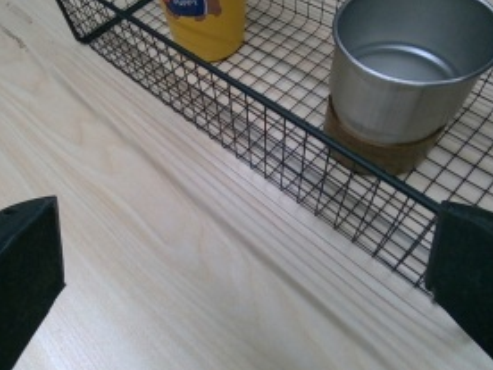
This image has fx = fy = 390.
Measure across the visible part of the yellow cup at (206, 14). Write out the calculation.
Actual size ≈ 5.8 cm
Opposite edges: (167, 14), (243, 14)
Size in pixels = 243 - 167 = 76 px
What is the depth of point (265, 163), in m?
0.257
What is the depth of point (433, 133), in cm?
21.1
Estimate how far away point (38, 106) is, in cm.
32.2
